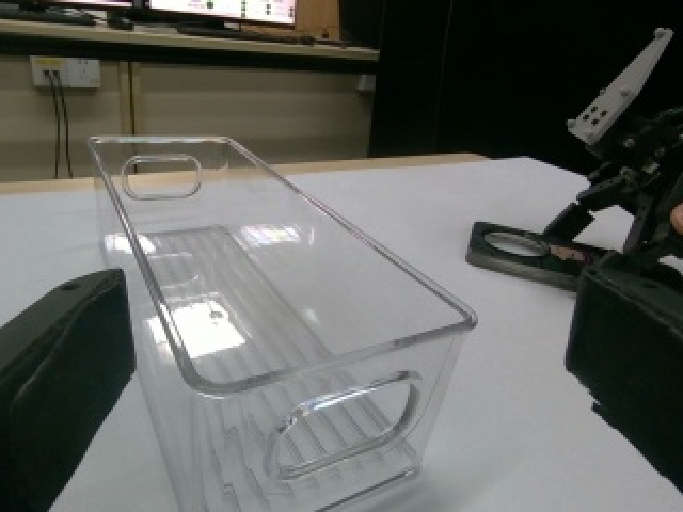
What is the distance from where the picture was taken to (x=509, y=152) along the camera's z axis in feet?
5.350

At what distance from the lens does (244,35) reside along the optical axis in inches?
68.22

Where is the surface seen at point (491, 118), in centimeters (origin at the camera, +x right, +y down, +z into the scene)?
(52.3, -48.4, 167.0)

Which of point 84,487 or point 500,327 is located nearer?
point 84,487

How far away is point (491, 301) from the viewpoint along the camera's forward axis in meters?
0.329

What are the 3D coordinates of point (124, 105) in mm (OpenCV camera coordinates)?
(-673, -467, 1380)

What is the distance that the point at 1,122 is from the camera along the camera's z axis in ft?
3.887

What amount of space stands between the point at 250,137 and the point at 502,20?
959 mm

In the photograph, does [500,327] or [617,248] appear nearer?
[500,327]

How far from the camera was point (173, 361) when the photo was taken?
12.4 centimetres

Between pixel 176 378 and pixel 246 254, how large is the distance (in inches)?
8.27

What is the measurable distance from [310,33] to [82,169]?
4.458 ft

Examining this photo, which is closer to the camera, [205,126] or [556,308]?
[556,308]

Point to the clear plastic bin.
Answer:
(278, 321)

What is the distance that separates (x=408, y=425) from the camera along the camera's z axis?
167 mm

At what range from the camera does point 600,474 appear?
20.7cm

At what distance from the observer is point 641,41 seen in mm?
1260

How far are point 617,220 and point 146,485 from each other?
0.534 m
